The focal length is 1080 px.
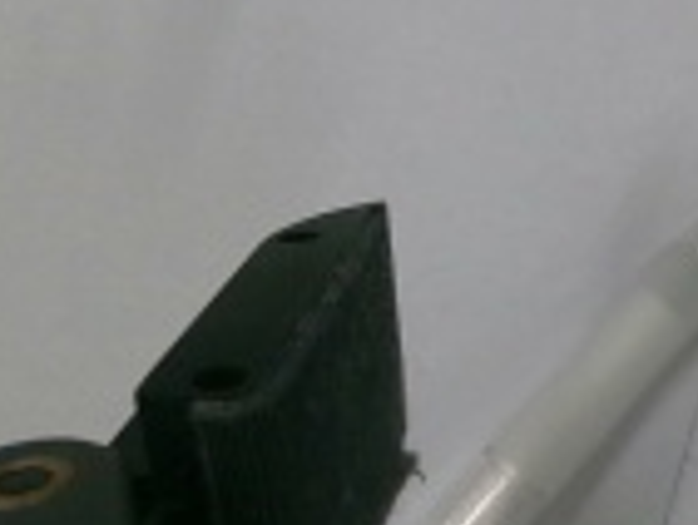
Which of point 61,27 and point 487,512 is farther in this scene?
point 61,27

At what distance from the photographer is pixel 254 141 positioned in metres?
0.176

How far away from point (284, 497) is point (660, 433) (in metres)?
0.080

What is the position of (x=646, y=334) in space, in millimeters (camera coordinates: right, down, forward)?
(42, 10, 151)

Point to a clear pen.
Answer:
(576, 423)

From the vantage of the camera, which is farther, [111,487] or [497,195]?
[497,195]

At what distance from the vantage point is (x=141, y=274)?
0.581ft

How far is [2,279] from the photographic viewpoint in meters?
0.184

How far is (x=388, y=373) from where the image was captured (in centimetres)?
10.8

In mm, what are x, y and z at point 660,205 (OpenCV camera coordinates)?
(45, -9, 154)

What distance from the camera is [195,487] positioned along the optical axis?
0.272ft

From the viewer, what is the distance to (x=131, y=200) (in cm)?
18.1

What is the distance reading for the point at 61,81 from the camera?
18.9 cm

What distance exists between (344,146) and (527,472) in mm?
57

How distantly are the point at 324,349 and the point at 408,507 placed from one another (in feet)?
0.232

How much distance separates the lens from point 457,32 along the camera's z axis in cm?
17.0

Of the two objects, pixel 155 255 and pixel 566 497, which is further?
pixel 155 255
